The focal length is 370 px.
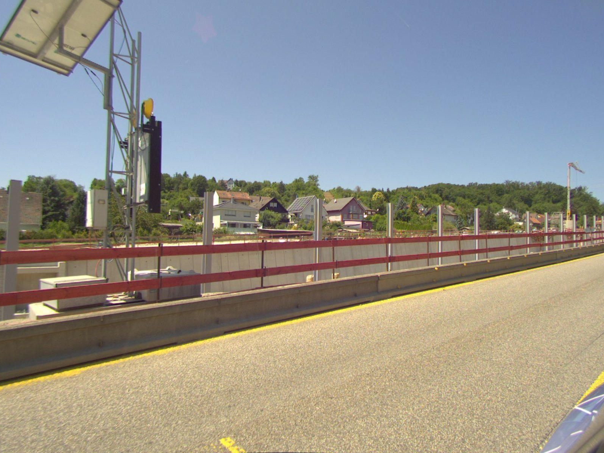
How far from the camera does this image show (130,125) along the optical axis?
262 inches

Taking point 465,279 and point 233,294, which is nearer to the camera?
point 465,279

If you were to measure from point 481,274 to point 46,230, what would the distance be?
2013 inches

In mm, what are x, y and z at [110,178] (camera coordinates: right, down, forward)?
(-3335, -803, 6342)

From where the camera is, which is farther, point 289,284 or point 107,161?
point 289,284

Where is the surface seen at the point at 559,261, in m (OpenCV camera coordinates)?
(10.14, 1.31, 15.32)

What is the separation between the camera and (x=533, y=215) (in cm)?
3214

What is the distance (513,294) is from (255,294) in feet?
103

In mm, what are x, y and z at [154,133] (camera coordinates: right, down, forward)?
(-2515, -1522, 6233)

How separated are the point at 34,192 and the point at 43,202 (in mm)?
3326

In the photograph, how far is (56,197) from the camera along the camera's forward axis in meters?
65.3

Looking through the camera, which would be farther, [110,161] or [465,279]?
[465,279]

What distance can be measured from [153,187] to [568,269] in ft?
43.6

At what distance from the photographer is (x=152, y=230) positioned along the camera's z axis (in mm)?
54568

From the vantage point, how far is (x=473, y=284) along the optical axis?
9.60 metres

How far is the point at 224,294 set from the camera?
117ft

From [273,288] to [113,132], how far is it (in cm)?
3469

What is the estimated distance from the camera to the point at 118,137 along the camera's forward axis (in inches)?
252

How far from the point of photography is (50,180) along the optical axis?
65474 mm

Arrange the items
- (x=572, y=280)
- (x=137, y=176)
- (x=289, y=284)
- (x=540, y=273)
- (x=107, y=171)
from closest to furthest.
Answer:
(x=107, y=171), (x=137, y=176), (x=572, y=280), (x=540, y=273), (x=289, y=284)

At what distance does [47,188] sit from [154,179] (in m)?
73.0

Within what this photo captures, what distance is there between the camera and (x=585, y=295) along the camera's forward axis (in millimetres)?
8226

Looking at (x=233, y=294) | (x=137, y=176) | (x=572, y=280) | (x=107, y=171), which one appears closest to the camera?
(x=107, y=171)
